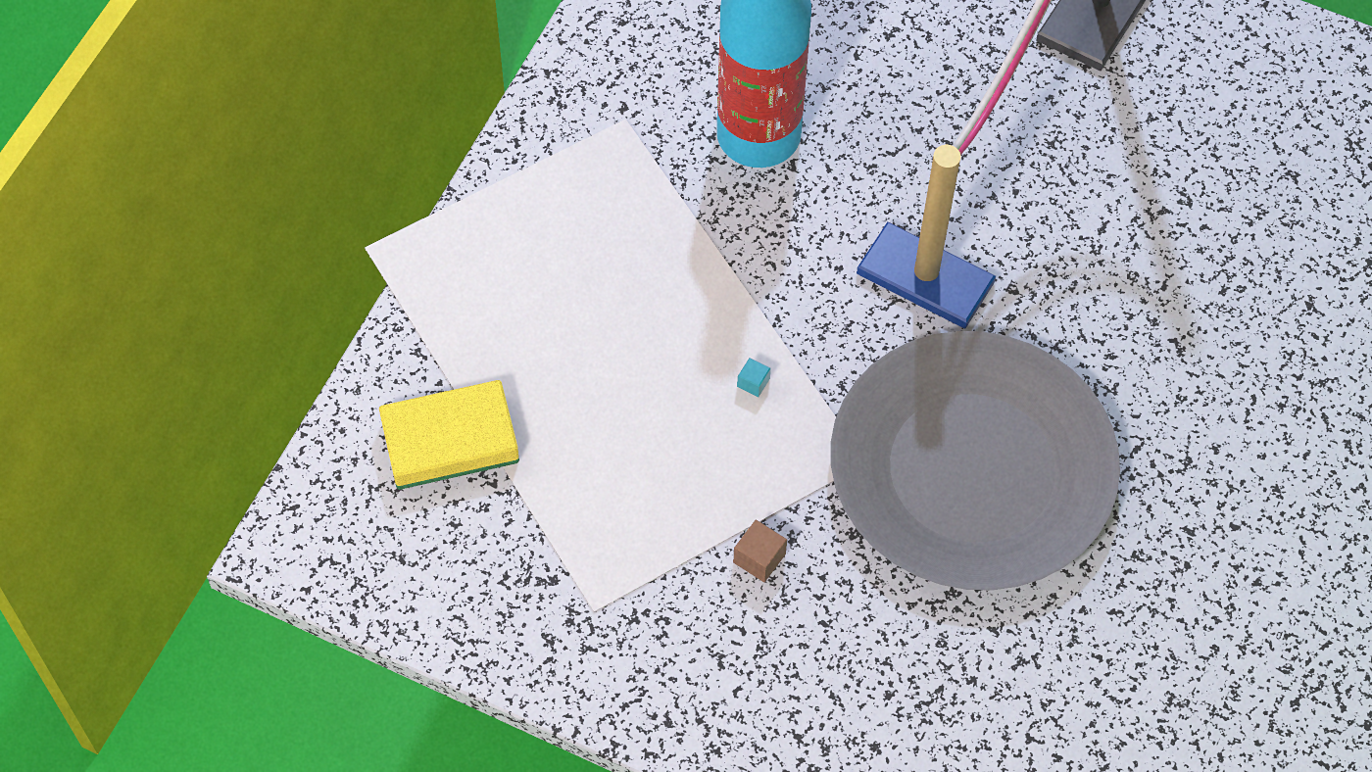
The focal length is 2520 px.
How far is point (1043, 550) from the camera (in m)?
2.053
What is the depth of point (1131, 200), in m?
2.231
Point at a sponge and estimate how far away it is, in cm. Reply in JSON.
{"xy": [449, 434], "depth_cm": 208.3}
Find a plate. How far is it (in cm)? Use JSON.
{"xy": [975, 460], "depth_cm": 210.2}
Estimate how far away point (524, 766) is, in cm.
273.4
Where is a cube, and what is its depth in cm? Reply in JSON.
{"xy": [759, 551], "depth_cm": 203.4}
